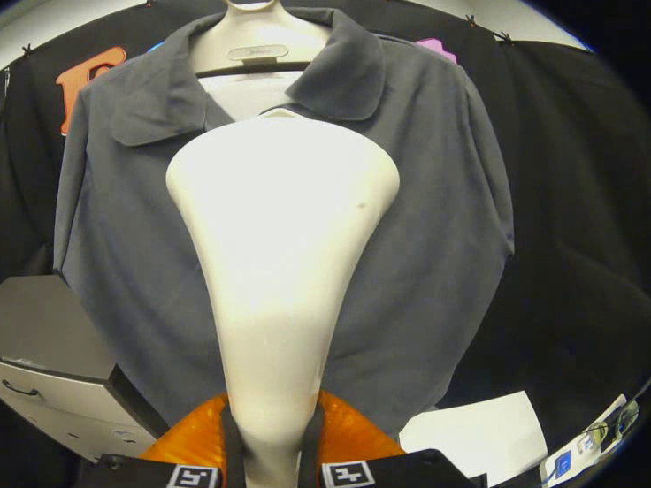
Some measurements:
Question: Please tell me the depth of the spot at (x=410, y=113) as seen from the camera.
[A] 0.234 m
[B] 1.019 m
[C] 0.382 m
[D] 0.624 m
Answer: [A] 0.234 m

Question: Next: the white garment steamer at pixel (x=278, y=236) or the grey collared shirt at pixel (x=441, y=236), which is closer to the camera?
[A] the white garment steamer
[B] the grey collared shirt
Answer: [A] the white garment steamer

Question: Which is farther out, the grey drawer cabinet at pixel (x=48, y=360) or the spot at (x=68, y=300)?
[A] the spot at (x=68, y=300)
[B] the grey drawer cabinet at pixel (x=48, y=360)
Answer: [A] the spot at (x=68, y=300)

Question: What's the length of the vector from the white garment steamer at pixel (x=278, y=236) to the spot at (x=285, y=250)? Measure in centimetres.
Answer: 0.6 cm

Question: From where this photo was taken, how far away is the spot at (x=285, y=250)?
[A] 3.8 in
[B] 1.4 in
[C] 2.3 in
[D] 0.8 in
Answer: [A] 3.8 in

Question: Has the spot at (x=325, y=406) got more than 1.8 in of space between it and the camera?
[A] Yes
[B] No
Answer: [A] Yes

